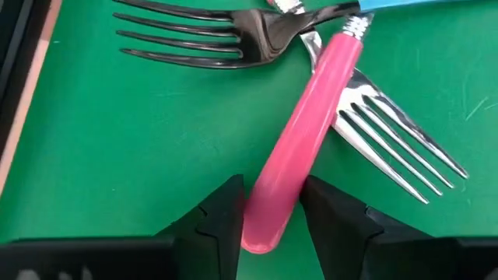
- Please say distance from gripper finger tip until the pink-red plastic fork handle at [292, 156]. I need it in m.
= 0.025
